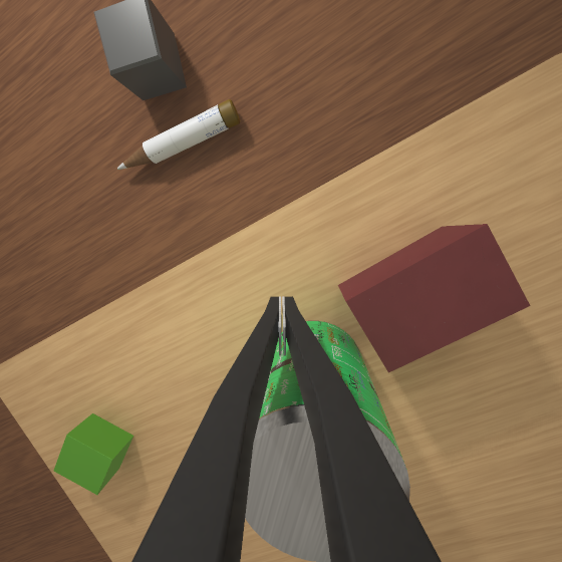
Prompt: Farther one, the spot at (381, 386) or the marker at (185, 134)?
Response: spot at (381, 386)

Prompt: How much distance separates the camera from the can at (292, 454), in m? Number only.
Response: 0.103

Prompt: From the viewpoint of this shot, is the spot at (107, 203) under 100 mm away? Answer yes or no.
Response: no

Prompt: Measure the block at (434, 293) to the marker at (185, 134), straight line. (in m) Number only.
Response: 0.186

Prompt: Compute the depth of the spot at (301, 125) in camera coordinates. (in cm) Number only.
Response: 18.3

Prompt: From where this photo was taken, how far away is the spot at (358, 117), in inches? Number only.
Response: 7.0

